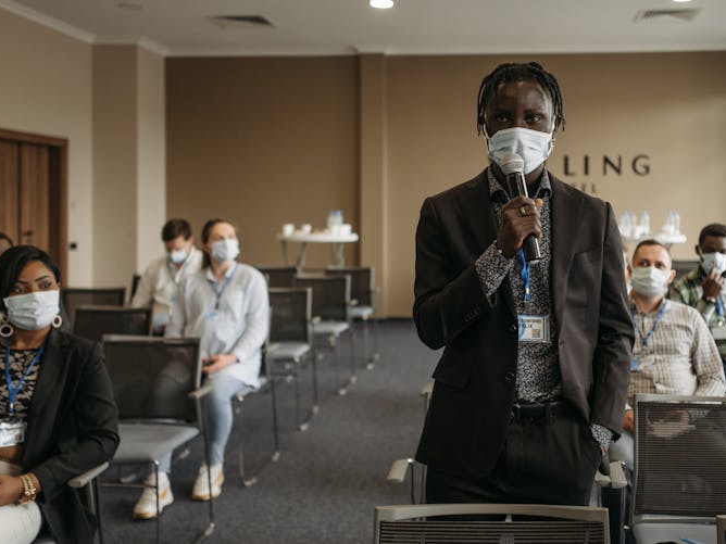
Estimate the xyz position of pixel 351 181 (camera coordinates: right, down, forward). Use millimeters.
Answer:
(-163, -1293, 11735)

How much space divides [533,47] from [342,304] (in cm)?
579

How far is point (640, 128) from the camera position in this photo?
1122 cm

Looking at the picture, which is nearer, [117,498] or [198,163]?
[117,498]

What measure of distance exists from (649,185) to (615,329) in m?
10.3

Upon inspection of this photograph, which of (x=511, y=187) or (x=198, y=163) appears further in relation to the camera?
(x=198, y=163)

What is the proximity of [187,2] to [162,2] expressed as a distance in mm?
277

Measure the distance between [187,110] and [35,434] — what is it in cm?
982

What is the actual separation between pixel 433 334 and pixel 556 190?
0.38 m

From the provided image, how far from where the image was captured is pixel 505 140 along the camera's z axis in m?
1.50

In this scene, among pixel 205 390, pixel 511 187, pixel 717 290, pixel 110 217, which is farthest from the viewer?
pixel 110 217

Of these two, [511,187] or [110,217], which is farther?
[110,217]

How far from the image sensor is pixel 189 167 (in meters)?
11.9

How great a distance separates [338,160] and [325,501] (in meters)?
8.02

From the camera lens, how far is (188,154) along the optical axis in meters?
11.9

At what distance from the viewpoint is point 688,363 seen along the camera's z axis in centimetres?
355

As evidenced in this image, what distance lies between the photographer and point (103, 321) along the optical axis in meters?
4.69

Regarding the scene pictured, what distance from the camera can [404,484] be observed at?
4480mm

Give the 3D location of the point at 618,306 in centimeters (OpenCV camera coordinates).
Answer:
(50, 7, 159)

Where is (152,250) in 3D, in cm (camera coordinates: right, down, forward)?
(-288, -30, 1123)

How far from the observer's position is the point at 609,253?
5.22ft

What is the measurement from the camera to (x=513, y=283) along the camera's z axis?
1563mm

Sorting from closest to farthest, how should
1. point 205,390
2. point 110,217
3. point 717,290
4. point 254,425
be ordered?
point 205,390, point 717,290, point 254,425, point 110,217
